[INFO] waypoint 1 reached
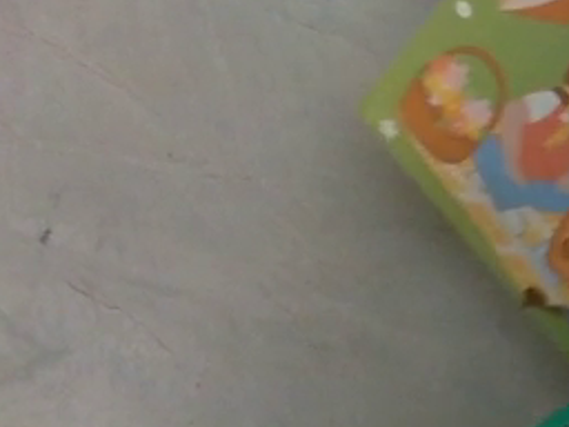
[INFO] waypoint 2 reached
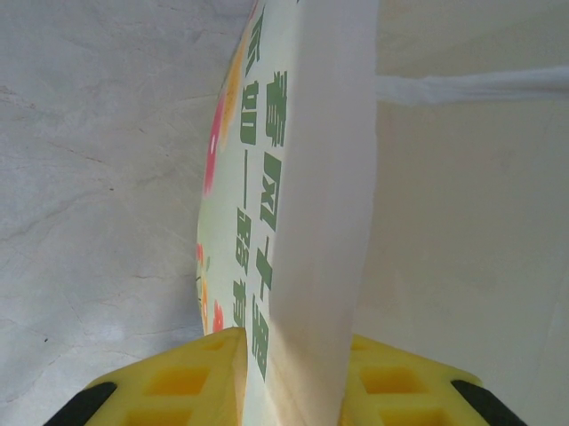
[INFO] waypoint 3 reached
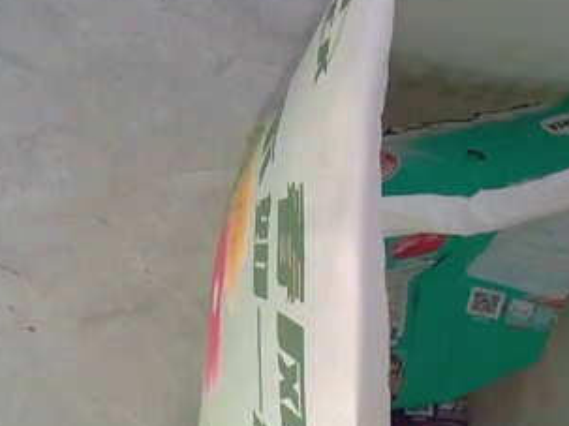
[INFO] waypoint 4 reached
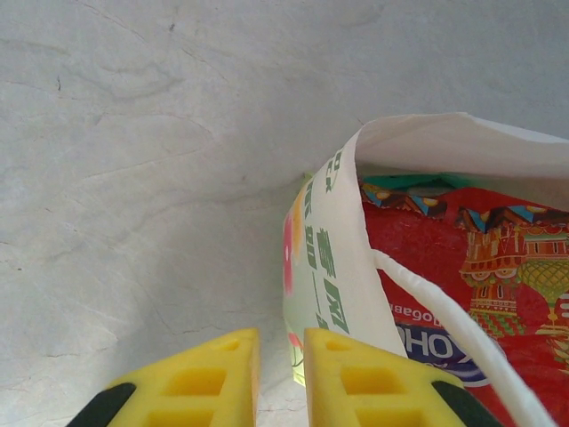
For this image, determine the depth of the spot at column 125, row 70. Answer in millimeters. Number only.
315
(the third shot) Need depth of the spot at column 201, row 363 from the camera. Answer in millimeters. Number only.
327
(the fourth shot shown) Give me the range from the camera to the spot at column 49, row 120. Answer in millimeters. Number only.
298
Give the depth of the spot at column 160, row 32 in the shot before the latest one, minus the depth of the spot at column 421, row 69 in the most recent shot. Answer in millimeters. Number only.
-56
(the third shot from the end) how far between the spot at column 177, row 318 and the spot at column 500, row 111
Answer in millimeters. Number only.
337
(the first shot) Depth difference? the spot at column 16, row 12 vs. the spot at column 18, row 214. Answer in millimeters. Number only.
53
